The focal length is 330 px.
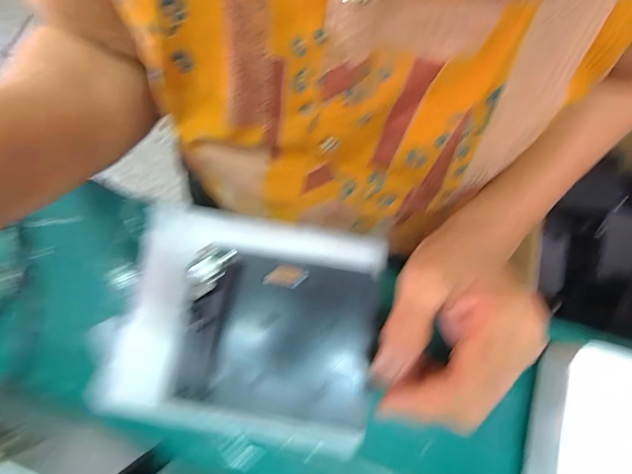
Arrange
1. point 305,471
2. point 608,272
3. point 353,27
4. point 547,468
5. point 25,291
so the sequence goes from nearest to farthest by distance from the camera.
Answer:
point 353,27
point 547,468
point 305,471
point 25,291
point 608,272

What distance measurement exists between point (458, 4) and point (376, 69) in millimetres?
46

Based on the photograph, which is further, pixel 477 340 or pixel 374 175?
pixel 374 175

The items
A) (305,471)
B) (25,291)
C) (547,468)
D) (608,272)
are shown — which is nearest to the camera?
(547,468)

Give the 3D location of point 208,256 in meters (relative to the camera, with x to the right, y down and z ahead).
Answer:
(-0.075, 0.014, 0.232)

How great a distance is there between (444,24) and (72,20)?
9.30 inches

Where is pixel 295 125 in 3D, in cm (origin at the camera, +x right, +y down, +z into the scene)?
(-1.3, -7.4, 22.1)

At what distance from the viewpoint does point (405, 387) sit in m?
0.178

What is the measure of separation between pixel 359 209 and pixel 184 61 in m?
0.161

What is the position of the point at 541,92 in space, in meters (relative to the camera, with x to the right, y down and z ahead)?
(0.117, -0.075, 0.173)

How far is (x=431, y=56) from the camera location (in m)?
0.167

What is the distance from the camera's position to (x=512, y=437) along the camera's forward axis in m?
0.220

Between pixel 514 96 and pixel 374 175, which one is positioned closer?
pixel 514 96

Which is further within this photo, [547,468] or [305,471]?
[305,471]

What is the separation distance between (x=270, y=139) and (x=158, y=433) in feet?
0.689

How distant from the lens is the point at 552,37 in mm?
156

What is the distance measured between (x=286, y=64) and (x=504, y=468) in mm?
289

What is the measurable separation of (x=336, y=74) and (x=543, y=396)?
0.236m

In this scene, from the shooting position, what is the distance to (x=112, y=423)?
0.216 metres

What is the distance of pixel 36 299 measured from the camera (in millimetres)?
248

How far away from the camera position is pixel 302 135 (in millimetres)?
227

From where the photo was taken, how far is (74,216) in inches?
10.49

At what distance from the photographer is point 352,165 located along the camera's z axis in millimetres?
242
